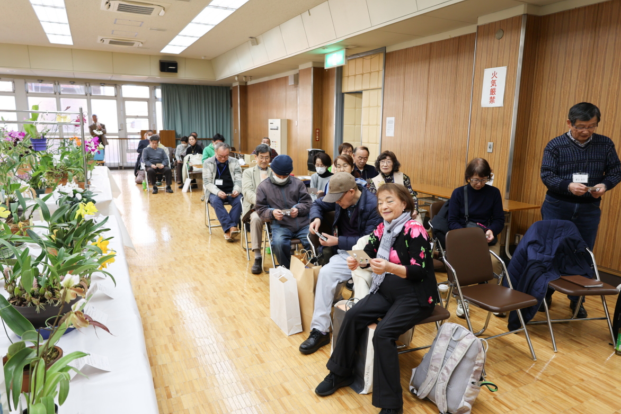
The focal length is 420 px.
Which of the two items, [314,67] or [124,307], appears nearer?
[124,307]

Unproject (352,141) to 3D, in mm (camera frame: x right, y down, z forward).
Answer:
(956, -1496, 9428)

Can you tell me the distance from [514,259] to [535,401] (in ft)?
4.18

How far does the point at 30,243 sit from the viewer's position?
9.07ft

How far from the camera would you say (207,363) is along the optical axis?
2.88 meters

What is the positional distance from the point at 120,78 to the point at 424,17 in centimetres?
1175

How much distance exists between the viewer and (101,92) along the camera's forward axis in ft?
47.9

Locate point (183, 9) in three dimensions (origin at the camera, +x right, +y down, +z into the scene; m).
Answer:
(-2.34, -3.64, 7.69)

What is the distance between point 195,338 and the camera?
3222 millimetres

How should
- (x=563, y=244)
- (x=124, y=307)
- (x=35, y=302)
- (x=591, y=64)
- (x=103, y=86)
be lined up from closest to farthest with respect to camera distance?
(x=35, y=302) < (x=124, y=307) < (x=563, y=244) < (x=591, y=64) < (x=103, y=86)

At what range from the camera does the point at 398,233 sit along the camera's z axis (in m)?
2.56

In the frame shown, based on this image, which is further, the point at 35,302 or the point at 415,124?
the point at 415,124

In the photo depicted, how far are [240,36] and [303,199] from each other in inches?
278

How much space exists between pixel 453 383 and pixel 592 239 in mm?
2270

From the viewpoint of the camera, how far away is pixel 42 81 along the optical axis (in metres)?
13.8

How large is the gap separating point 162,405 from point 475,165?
10.6ft

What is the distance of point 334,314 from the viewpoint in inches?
108

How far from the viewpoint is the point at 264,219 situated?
14.2 ft

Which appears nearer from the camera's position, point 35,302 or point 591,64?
point 35,302

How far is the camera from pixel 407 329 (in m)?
2.45

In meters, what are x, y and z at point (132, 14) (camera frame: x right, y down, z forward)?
(-3.42, -3.69, 8.01)

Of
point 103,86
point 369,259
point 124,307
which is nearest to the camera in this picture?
point 124,307

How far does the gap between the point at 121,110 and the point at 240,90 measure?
4.42 m
